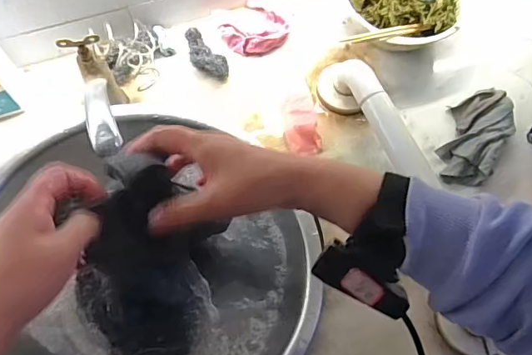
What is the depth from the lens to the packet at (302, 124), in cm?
59.9
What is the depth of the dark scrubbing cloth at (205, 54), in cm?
62.4
